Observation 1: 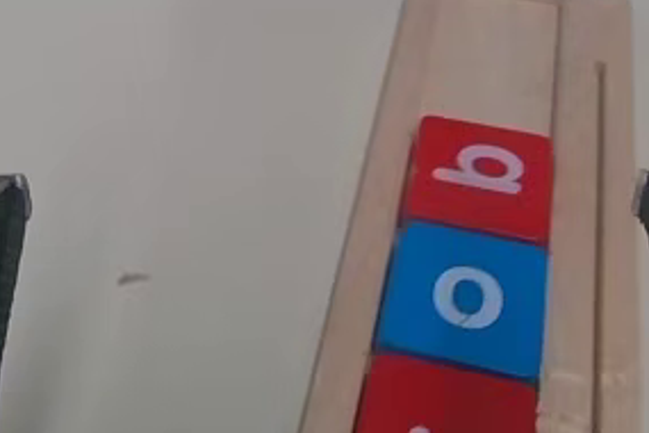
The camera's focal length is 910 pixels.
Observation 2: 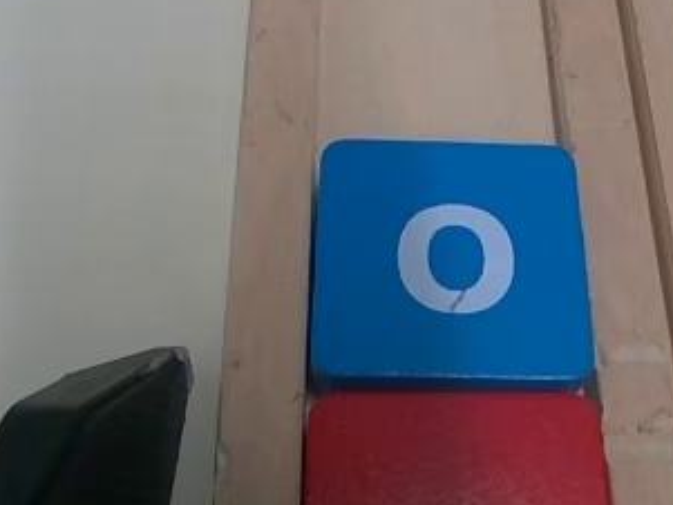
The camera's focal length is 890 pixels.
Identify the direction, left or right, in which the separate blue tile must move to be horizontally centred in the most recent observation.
left

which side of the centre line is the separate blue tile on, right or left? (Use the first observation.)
right

